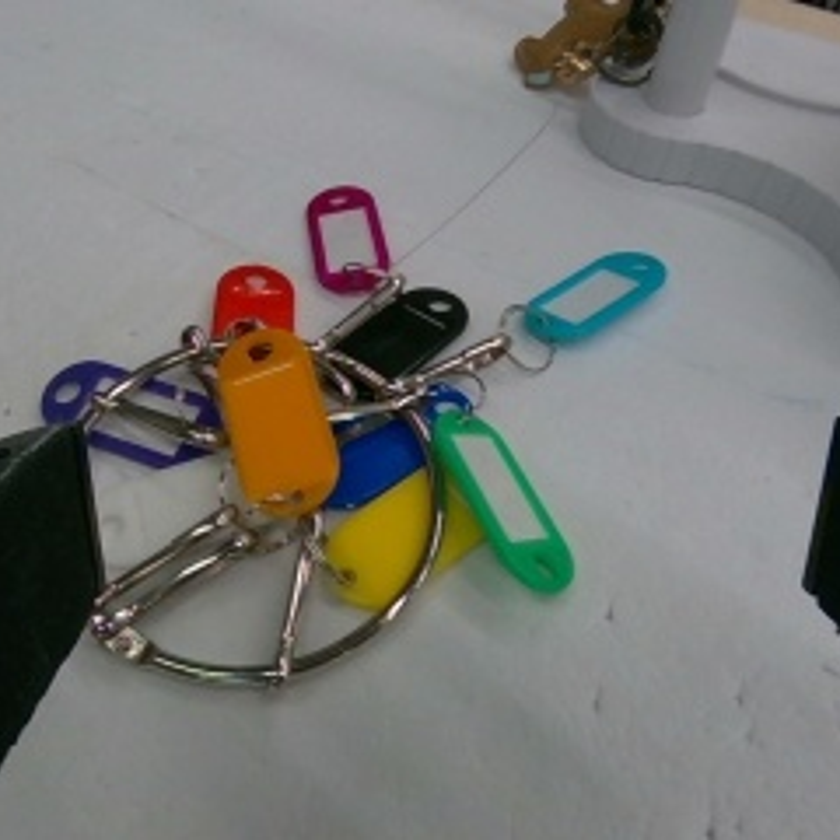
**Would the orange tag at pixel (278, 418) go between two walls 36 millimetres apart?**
yes

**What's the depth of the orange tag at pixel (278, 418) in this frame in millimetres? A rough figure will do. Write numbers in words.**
one hundred sixty-four millimetres

